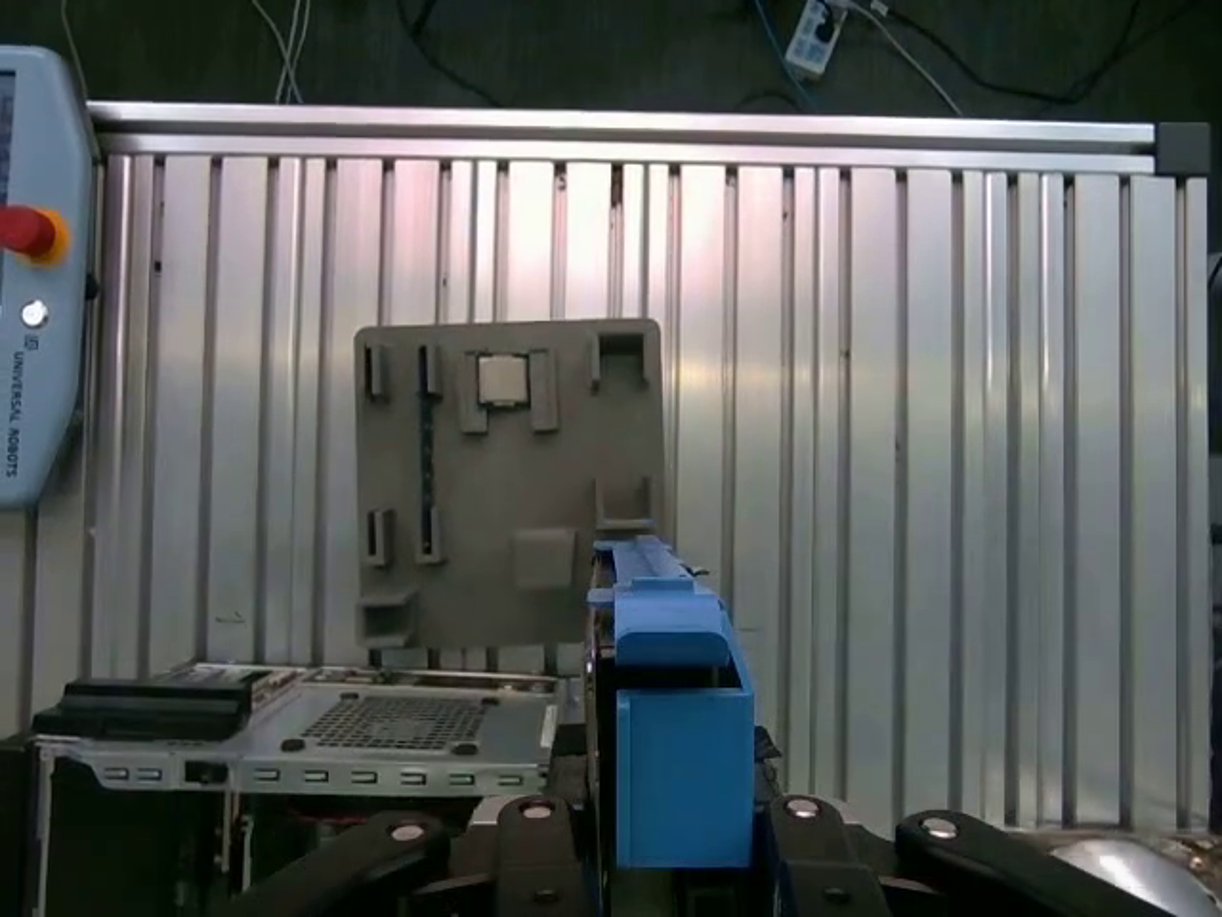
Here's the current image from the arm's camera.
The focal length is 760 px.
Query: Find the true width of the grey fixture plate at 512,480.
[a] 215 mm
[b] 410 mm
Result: a
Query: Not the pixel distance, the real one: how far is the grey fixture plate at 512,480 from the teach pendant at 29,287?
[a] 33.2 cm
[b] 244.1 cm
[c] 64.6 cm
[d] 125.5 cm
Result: a
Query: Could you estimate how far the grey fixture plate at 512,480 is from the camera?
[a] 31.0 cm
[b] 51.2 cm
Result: b
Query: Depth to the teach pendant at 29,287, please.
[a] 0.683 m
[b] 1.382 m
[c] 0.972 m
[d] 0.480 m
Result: d
